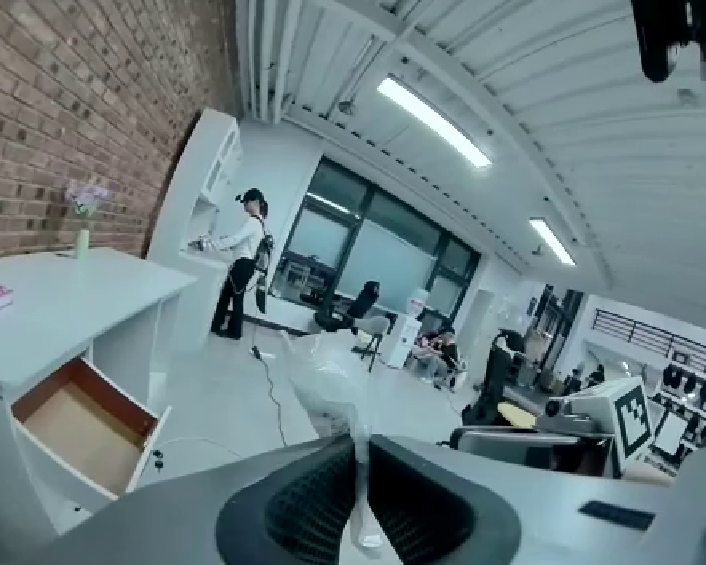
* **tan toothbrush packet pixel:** no tan toothbrush packet visible
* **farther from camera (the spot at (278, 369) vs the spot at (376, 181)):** the spot at (376, 181)
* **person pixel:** (240, 259)
